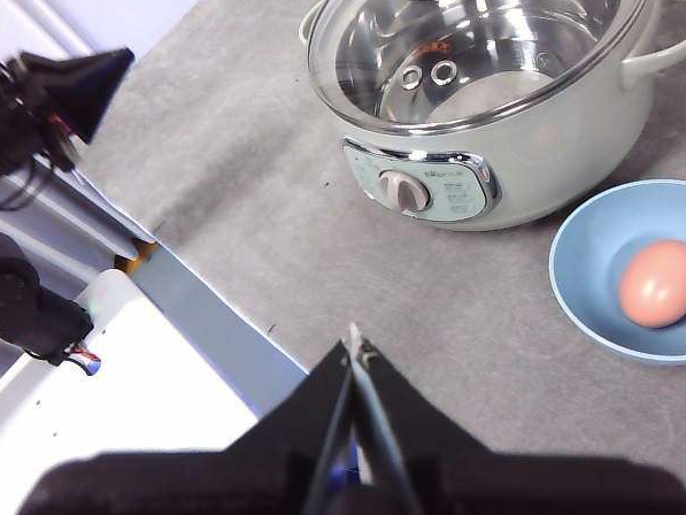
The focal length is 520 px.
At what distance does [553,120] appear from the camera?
308 millimetres

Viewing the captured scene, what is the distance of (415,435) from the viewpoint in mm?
84

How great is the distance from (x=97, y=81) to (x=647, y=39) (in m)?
0.389

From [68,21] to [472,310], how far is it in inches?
53.45

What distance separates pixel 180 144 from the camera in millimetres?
657

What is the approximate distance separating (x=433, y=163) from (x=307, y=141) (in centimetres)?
26.0

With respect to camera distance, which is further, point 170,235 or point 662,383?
point 170,235

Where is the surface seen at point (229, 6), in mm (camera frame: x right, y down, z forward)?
(-171, -379, 785)

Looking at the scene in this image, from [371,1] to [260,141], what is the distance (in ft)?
0.744

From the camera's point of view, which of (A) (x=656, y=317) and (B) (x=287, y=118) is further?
(B) (x=287, y=118)

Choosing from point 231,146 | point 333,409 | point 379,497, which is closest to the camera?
point 379,497

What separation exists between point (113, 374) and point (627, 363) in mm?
449

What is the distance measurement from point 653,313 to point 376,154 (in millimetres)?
201

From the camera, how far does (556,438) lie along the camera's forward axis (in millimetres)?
327

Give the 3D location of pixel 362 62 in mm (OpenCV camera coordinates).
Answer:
(16, -161, 426)

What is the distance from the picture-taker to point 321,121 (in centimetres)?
57.2

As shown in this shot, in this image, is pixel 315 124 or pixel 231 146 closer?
pixel 315 124

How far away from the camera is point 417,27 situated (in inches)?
17.17

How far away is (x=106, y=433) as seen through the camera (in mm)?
482

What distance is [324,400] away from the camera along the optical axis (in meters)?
0.096

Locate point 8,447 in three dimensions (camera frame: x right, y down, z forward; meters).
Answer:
(-0.331, 0.189, 0.523)

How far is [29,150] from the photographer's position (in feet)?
1.333

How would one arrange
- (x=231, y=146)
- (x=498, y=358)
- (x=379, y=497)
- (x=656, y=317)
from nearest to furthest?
1. (x=379, y=497)
2. (x=656, y=317)
3. (x=498, y=358)
4. (x=231, y=146)
